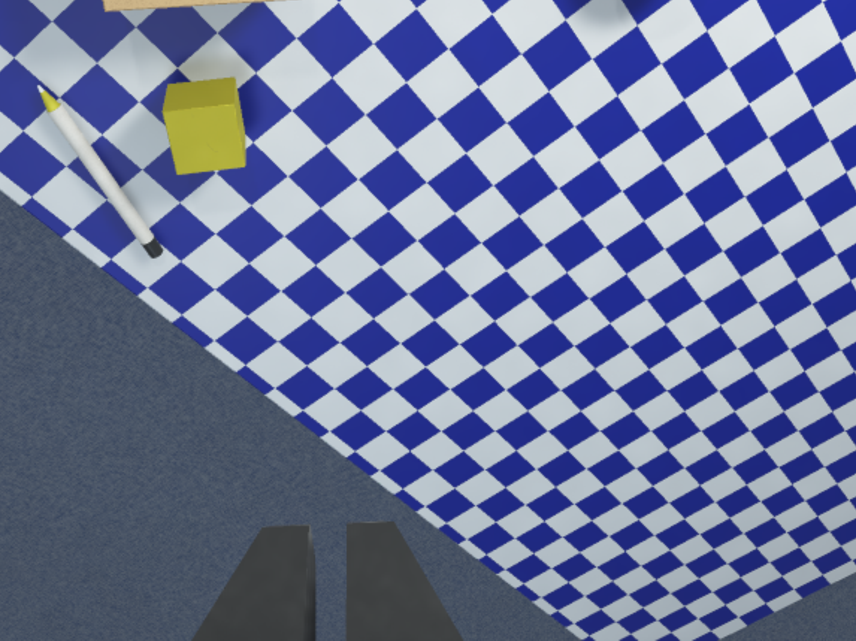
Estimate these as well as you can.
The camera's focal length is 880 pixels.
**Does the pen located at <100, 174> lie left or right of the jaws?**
Left, I think.

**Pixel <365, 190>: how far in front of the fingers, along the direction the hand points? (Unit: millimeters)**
About 335 millimeters.

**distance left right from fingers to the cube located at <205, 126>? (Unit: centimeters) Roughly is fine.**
Roughly 7 centimeters left for the cube located at <205, 126>.

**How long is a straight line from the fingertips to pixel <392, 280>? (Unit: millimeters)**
Around 420 millimeters, I'd say.

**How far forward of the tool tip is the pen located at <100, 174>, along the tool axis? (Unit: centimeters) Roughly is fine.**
Roughly 32 centimeters ahead of the tips.

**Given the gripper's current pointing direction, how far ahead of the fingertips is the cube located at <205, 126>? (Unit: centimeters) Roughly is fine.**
30 centimeters.

